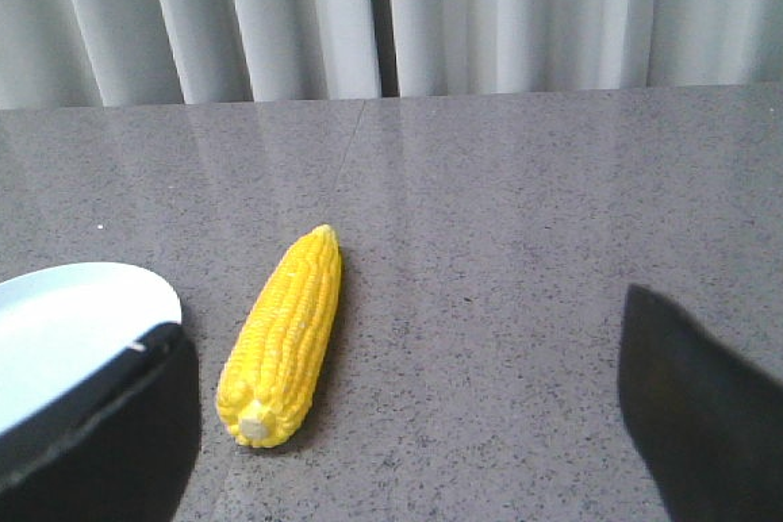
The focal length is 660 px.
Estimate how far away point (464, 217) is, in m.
0.543
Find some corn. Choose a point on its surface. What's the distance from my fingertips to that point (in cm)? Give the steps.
Where the fingertips would meet: pixel (417, 364), depth ≈ 11.7 cm
Corn: pixel (286, 334), depth ≈ 36.8 cm
Ahead = object depth - fingertip depth = 36.8 - 11.7 = 25.1 cm
Right of the fingertips ≈ -6.6 cm
Down from the fingertips ≈ 5.2 cm
Total distance = √(ahead² + right² + down²) = √(25.1² + (-6.6)² + 5.2²) = 26.5 cm
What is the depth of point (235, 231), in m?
0.550
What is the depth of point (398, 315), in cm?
44.5
